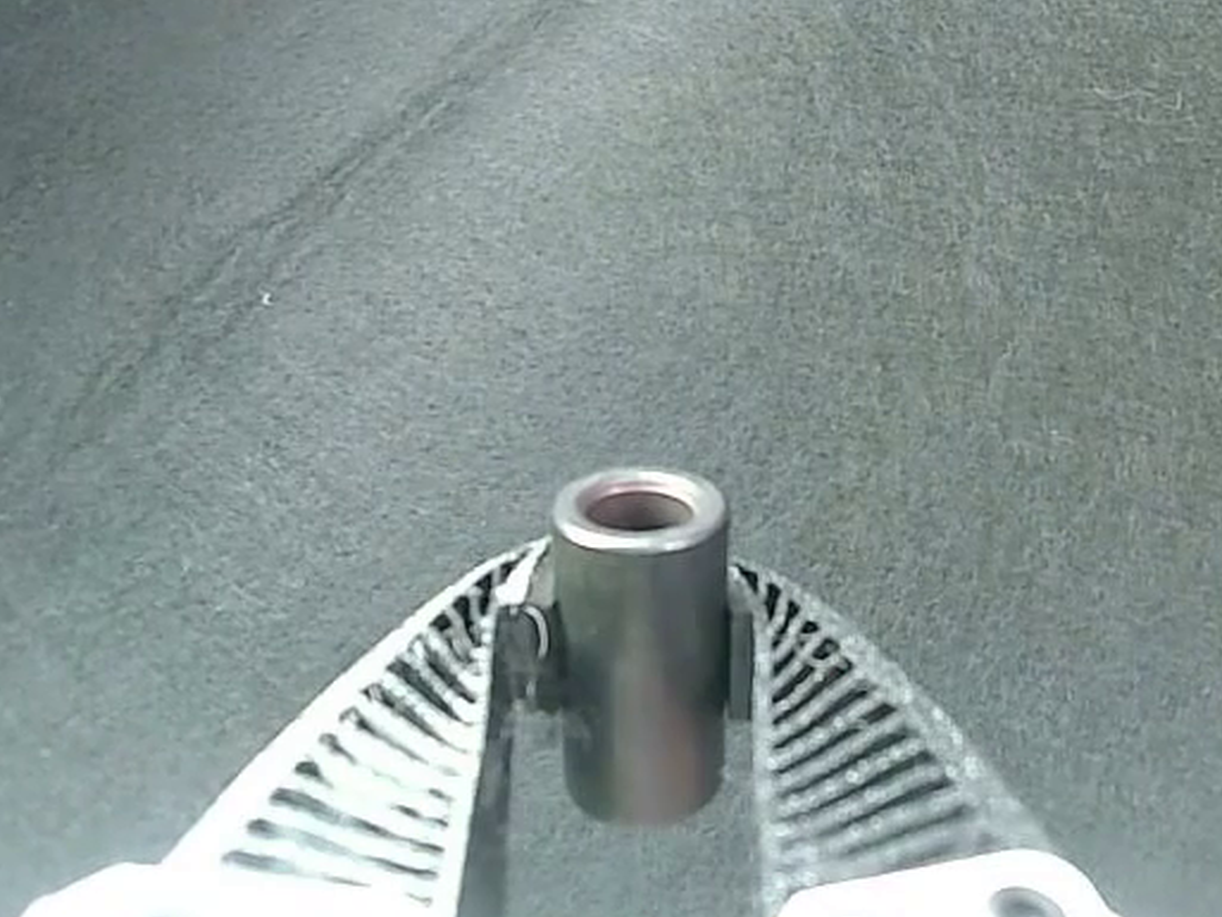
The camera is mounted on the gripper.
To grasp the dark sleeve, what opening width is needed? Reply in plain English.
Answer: Maybe 2.1 centimetres.
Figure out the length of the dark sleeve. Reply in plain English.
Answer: About 4.1 centimetres.
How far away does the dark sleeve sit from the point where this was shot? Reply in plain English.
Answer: I'd say 12.2 centimetres.
